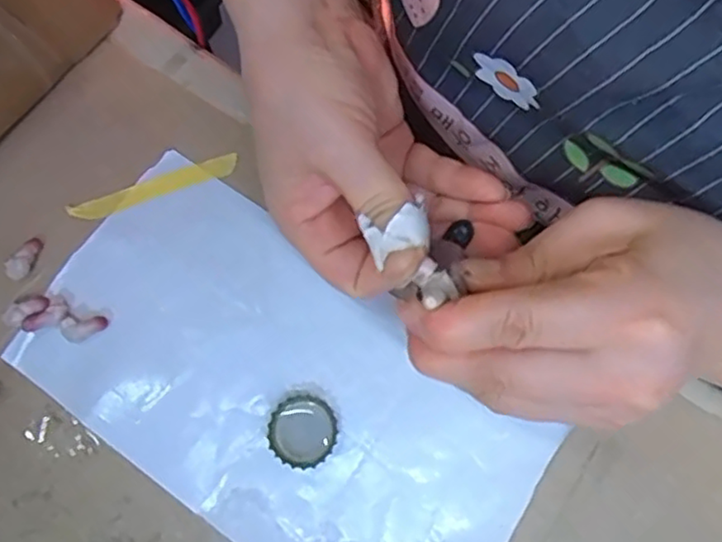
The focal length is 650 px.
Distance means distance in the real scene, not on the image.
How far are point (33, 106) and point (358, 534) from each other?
248mm

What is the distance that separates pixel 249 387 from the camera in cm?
28.6

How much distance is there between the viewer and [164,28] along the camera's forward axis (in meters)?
0.339

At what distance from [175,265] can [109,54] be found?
123 mm

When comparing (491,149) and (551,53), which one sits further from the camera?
(491,149)

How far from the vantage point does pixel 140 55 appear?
1.069 feet

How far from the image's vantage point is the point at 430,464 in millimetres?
281

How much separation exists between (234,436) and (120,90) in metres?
0.181

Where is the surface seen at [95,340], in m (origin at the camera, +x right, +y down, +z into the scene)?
(-0.117, 0.030, 0.286)

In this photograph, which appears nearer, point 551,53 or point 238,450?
point 551,53

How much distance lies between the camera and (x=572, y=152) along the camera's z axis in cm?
29.0

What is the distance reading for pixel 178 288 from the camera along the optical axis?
294 mm

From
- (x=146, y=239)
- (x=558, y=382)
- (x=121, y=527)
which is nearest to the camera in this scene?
(x=558, y=382)

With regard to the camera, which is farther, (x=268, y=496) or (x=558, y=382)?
(x=268, y=496)

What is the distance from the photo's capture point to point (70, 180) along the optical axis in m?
0.305

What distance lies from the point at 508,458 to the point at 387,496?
5.2cm

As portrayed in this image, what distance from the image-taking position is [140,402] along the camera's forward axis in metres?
0.281

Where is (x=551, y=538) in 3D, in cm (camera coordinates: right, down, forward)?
(7.5, 10.5, 27.7)

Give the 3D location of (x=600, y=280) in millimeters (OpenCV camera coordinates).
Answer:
(74, 2, 209)

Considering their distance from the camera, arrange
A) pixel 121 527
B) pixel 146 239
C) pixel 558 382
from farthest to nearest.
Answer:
pixel 146 239, pixel 121 527, pixel 558 382

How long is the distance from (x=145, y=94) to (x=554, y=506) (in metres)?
0.266

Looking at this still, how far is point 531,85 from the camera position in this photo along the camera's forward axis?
0.261 meters

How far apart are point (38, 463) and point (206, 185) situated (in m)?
0.138
